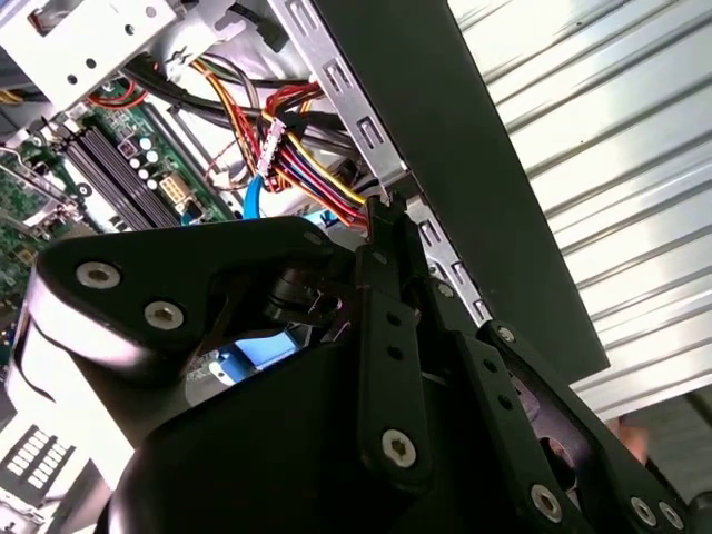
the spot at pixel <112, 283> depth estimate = 7.4cm
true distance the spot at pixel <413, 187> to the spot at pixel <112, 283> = 12.3cm
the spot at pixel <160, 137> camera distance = 31.9cm
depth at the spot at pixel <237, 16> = 24.3cm
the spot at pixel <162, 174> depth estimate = 32.8cm
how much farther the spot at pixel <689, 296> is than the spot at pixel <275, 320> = 27.7cm
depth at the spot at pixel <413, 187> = 17.3cm
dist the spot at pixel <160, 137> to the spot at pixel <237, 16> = 11.7cm
